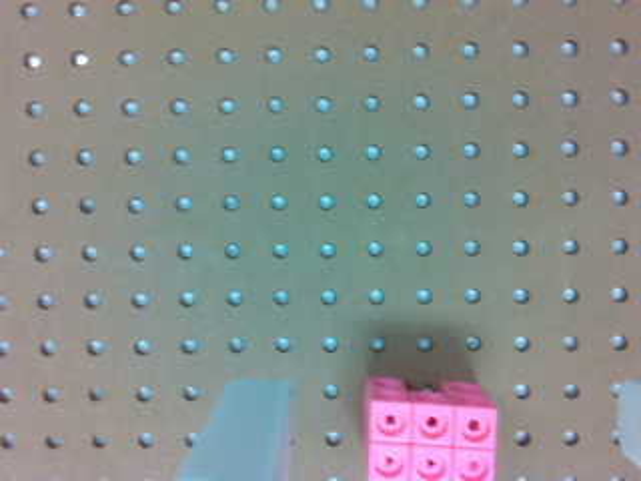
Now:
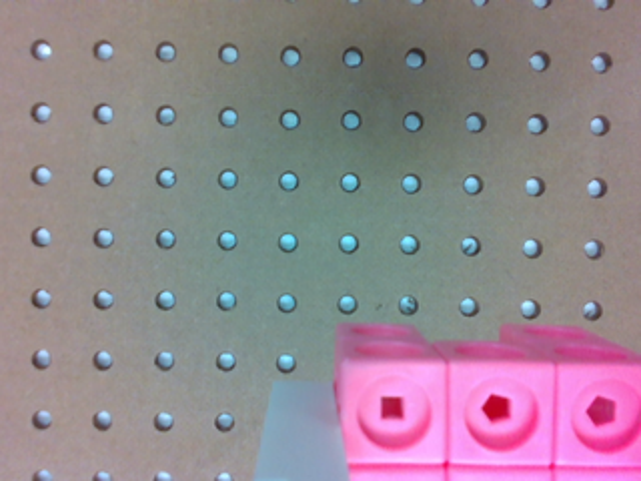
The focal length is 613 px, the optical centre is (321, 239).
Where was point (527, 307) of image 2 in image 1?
[520, 389]
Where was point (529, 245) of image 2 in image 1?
[519, 340]
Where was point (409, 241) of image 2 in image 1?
[424, 341]
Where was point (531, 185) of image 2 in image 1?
[519, 294]
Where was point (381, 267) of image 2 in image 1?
[403, 362]
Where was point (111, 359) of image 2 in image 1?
[197, 440]
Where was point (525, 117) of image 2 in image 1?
[512, 242]
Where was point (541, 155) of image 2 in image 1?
[526, 271]
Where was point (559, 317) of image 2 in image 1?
[545, 397]
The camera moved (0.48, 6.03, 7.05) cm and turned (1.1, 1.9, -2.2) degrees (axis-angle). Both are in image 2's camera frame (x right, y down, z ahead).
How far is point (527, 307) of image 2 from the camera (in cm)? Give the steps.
In image 1: (520, 389)
Lens distortion: small
With the camera's turn undone = (520, 389) rotated by (-1.1, -1.9, 2.2) degrees = (493, 407)
Parallax in y = 407 − 307 = 100 px
Pixels from centre = 407 − 239 = 168 px
Depth = (focal length × move down − pixels from centre × move ahead) / parallax = (613 × 6.03 − 168 × 7.05) / 100 = (3696.39 − 1184.4) / 100 = 2511.99 / 100 = 25.1 cm
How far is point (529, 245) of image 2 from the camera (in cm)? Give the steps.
In image 1: (519, 340)
Lens distortion: small
With the camera's turn undone = (519, 340) rotated by (-1.1, -1.9, 2.2) degrees = (493, 358)
Parallax in y = 358 − 245 = 113 px
Pixels from centre = 358 − 239 = 119 px
Depth = (focal length × move down − pixels from centre × move ahead) / parallax = (613 × 6.03 − 119 × 7.05) / 113 = (3696.39 − 838.95) / 113 = 2857.44 / 113 = 25.3 cm
